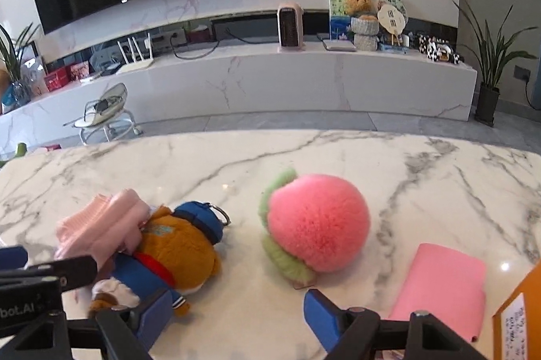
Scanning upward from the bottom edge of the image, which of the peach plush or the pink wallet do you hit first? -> the pink wallet
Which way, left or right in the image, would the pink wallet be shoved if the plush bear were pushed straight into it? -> right
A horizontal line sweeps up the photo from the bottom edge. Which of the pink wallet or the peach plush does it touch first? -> the pink wallet
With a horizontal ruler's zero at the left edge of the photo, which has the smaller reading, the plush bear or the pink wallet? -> the plush bear
